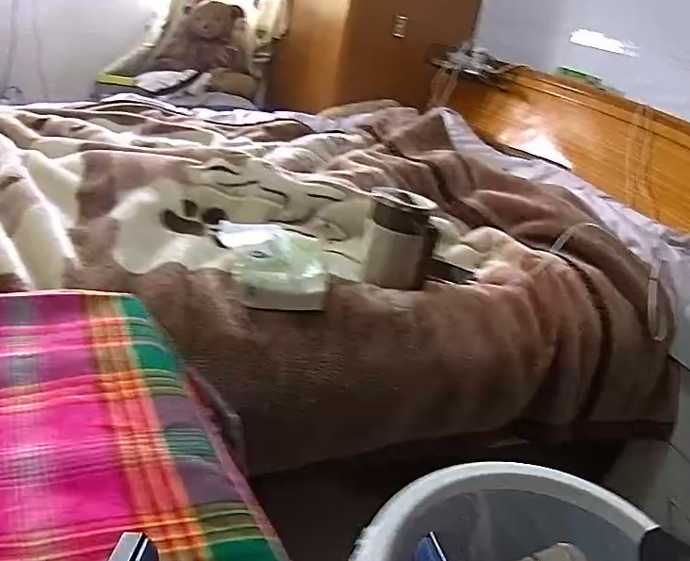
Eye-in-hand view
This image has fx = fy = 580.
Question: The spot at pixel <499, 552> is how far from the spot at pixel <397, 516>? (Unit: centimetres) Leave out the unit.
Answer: 12.2

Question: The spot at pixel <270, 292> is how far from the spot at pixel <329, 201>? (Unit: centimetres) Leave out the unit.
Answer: 32.2

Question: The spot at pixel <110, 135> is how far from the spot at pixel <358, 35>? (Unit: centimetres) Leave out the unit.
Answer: 117.5

